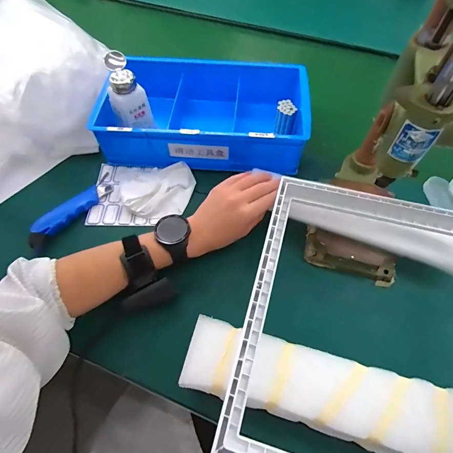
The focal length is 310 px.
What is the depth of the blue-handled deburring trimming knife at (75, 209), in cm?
50.1
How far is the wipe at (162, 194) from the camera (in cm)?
51.9
